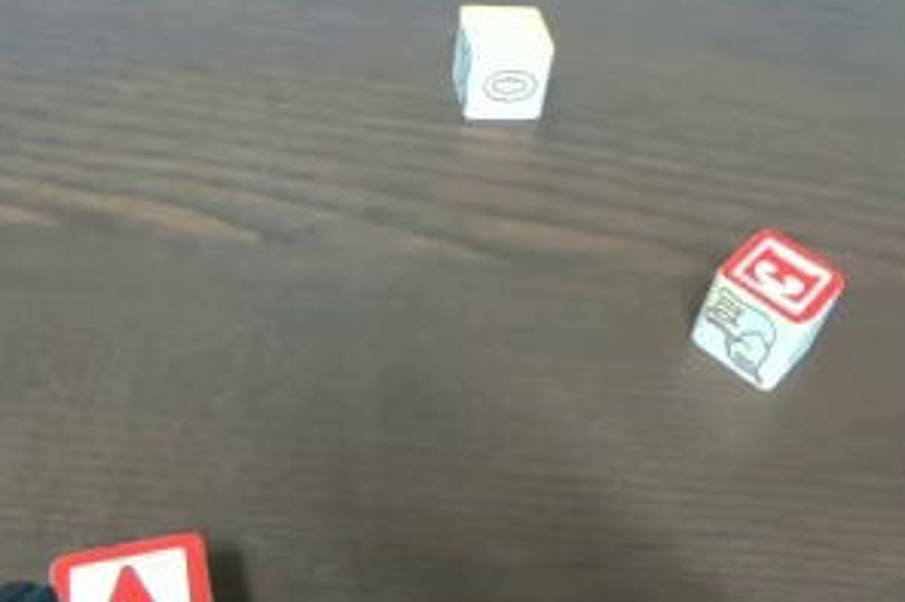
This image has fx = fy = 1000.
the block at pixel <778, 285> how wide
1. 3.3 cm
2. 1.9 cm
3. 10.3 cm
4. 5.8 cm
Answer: 1.
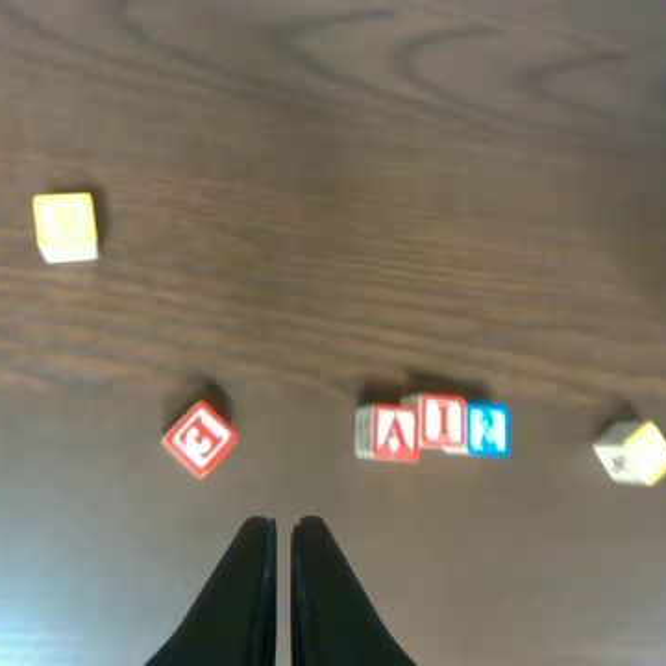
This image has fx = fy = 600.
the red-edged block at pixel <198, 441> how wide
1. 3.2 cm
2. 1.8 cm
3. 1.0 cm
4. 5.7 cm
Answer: 1.
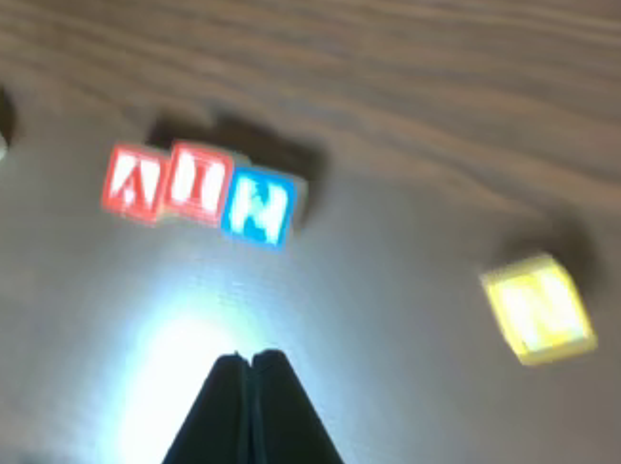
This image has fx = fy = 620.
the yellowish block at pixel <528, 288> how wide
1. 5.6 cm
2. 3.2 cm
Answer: 2.
